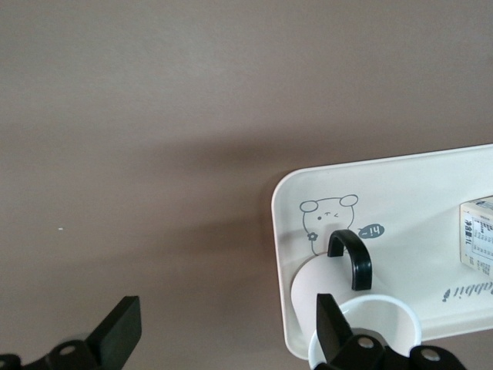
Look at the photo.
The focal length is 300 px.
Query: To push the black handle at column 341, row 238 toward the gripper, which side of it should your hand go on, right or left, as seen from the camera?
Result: Right
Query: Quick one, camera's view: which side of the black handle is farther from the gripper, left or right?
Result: Right
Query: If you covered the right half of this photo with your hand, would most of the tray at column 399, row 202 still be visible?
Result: No
